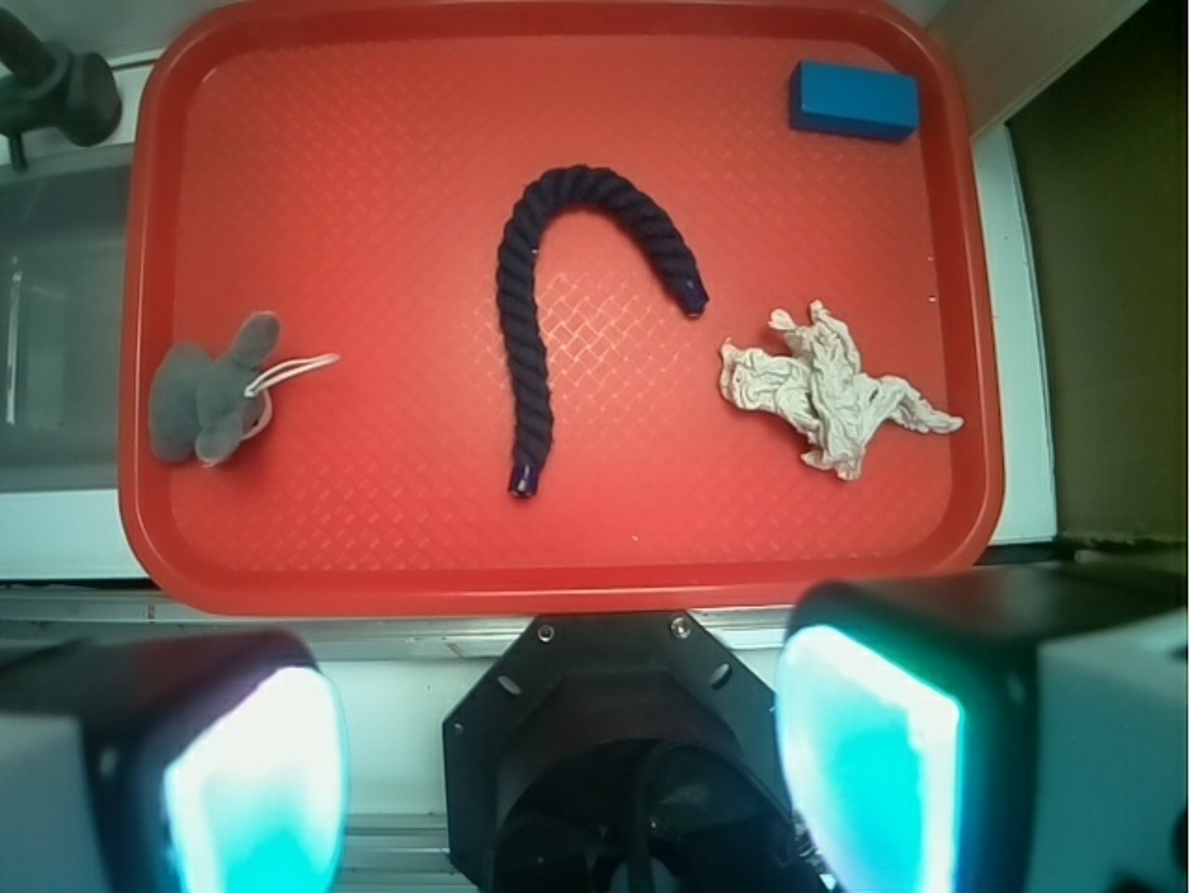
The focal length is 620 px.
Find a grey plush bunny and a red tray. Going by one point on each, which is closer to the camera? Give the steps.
Grey plush bunny: pixel (214, 391), depth ≈ 25.6 cm
Red tray: pixel (558, 557), depth ≈ 28.6 cm
Compare the depths: 25.6 < 28.6
Closer: grey plush bunny
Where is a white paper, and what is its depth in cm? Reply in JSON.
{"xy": [833, 387], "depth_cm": 27.7}
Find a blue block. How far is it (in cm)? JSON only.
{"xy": [856, 99], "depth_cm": 29.6}
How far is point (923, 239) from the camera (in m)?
0.302
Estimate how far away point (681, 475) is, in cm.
28.9
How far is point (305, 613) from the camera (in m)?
0.272
